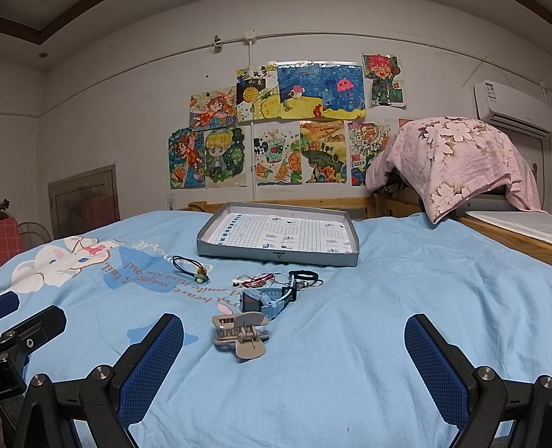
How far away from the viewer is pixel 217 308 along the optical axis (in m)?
0.340

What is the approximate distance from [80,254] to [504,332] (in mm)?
692

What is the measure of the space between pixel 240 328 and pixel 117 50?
2282 millimetres

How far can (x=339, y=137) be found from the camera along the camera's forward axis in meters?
1.423

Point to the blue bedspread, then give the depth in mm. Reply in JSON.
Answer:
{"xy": [375, 295], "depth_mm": 317}

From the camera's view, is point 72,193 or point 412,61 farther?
point 72,193

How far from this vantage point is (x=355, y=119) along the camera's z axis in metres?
1.393

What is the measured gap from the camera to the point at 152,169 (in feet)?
5.173

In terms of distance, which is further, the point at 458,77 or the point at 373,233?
the point at 458,77

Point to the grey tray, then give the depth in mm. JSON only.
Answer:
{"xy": [277, 255], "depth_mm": 532}

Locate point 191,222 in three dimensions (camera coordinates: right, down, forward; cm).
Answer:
(-22.9, -0.5, 68.6)

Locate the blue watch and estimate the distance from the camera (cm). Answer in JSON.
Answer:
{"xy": [266, 302], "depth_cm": 33.1}

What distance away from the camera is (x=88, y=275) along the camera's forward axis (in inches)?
14.25

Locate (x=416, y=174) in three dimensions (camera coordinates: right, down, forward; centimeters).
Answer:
(44.8, -16.6, 75.0)

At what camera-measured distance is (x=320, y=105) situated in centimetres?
140.3

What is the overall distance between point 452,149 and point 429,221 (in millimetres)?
248

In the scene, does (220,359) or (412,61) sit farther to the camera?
(412,61)

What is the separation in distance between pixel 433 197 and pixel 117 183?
1.875m

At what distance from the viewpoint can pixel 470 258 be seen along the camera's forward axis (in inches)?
14.56

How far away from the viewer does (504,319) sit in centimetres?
18.0
